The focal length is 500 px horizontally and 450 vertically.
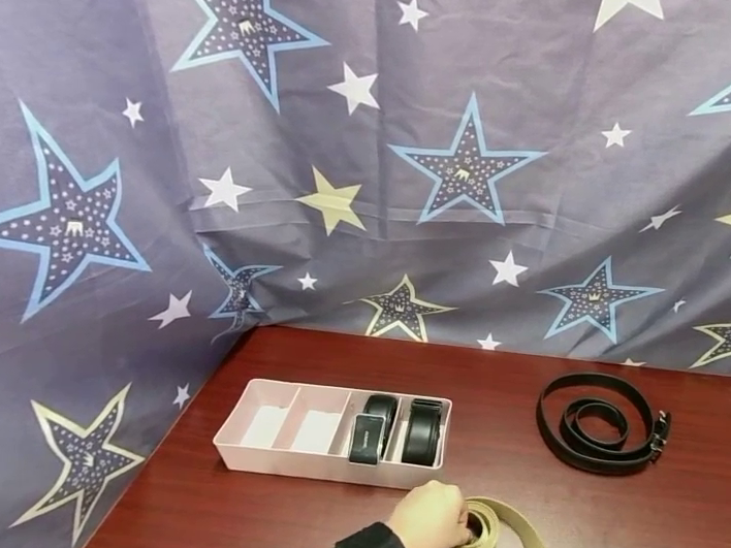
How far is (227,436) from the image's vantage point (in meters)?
0.695

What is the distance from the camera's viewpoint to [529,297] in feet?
2.575

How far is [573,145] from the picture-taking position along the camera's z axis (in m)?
0.620

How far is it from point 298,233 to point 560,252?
39.1 cm

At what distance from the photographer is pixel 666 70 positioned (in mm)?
526

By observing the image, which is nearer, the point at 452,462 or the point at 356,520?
the point at 356,520

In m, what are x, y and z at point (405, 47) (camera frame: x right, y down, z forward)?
(0.047, -0.279, 0.576)

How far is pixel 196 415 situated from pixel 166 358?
12.8cm

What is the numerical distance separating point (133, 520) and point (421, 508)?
1.244ft

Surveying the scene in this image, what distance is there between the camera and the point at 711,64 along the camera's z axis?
502 mm

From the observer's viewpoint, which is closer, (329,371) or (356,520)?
(356,520)

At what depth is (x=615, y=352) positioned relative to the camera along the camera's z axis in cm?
78.4

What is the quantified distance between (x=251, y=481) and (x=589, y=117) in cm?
67.6

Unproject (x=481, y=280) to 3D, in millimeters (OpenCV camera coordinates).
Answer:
(184, 11, 785)

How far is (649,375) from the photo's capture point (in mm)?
778

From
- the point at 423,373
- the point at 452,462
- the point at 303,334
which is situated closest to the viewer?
the point at 452,462

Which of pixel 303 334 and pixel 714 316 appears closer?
pixel 714 316

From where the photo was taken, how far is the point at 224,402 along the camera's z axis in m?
0.788

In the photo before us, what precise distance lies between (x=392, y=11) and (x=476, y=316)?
50.8 cm

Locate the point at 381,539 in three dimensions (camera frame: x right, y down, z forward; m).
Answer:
(0.014, 0.275, 0.464)

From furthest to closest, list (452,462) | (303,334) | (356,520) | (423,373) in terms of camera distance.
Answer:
(303,334) > (423,373) > (452,462) > (356,520)

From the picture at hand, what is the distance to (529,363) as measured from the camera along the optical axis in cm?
83.3

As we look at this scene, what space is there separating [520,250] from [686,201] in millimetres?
234
